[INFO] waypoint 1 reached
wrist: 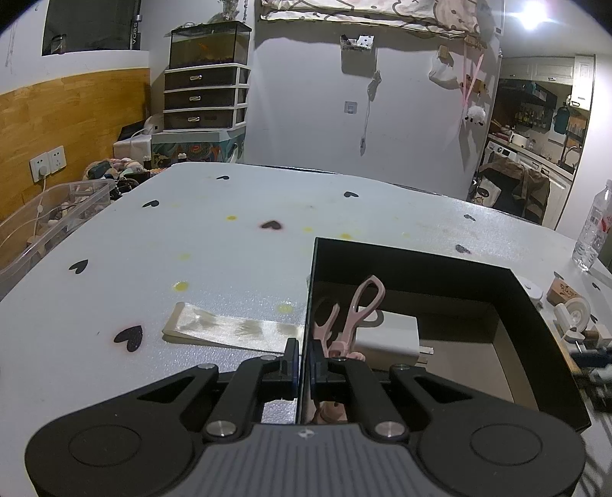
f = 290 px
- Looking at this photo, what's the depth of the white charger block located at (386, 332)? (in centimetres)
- 20.4 centimeters
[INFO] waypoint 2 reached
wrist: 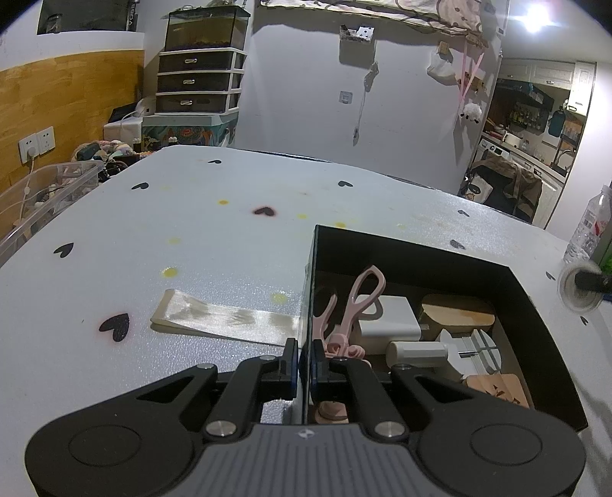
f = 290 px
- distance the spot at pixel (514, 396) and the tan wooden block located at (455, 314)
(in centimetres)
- 9.2 centimeters
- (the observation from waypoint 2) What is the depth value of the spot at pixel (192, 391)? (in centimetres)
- 7.5 centimeters
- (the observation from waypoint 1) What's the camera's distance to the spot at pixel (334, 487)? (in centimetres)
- 4.2 centimeters
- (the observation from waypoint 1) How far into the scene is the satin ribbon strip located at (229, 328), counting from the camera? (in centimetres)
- 22.8 centimeters
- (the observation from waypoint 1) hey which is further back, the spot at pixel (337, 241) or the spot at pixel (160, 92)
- the spot at pixel (160, 92)
